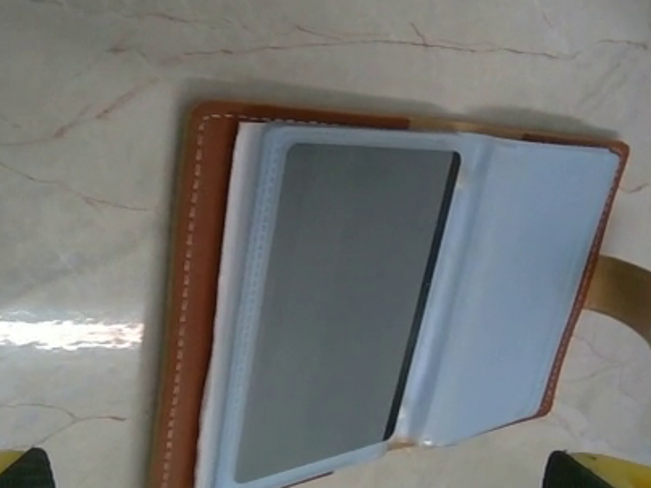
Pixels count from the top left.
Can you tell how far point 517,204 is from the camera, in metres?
0.182 metres.

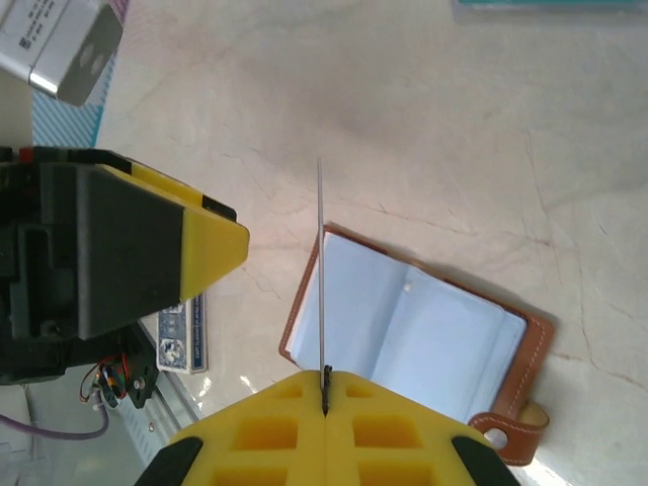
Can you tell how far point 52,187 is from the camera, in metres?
0.127 metres.

